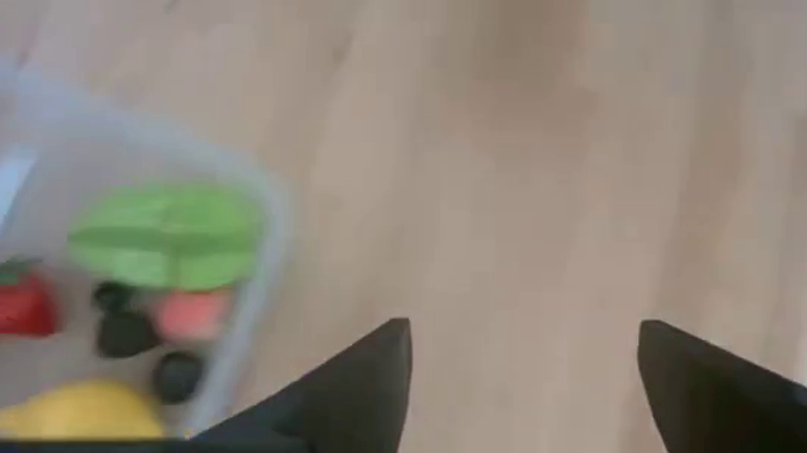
<question>On a round trip from its current spot to the small dark round berry near (178, 373) and back, does the gripper's return leg head left in the camera view?
a: yes
b: no</question>
<answer>b: no</answer>
<question>Turning the picture 90 degrees anticlockwise into portrait, which half would hold the yellow lemon near (94, 409), the top or bottom?
a: top
b: bottom</question>
<answer>b: bottom</answer>
